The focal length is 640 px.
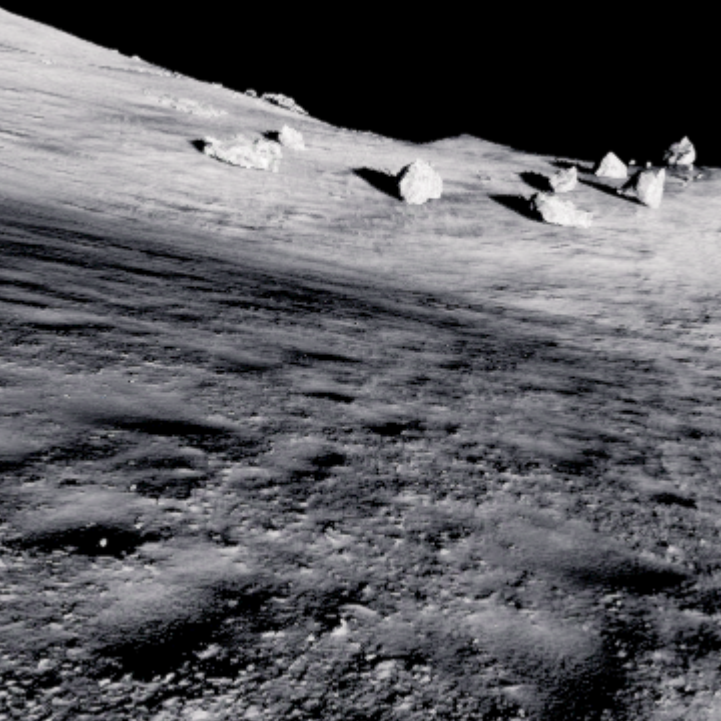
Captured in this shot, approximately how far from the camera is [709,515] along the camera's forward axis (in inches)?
254

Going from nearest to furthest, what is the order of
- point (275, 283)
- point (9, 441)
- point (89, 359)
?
point (9, 441)
point (89, 359)
point (275, 283)

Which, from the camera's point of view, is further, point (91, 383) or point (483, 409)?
point (483, 409)

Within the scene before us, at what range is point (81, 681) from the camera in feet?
9.20

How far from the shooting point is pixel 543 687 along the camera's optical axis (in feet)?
10.7

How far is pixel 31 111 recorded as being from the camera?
34516 millimetres

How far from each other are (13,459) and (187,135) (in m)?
36.2

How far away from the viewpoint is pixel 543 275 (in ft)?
87.8

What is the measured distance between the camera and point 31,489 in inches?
169

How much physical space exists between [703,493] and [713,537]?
1.44 metres

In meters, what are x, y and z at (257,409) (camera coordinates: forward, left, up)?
(6.71, 1.02, -0.53)

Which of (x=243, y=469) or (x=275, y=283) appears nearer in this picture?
(x=243, y=469)

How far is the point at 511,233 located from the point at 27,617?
104 ft

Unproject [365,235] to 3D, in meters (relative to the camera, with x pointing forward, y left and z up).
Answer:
(28.49, -0.39, 5.29)

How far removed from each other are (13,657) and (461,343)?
1122 cm

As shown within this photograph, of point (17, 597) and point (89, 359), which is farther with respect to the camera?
point (89, 359)

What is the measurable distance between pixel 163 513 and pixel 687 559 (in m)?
4.35

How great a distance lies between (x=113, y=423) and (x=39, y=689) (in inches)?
121

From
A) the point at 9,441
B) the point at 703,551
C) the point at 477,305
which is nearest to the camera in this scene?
the point at 9,441

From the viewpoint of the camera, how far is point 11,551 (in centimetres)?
362

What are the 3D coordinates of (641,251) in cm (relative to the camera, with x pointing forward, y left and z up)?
(3370, -1527, 582)

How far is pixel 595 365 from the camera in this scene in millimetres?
14258

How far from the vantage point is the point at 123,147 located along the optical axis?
108ft
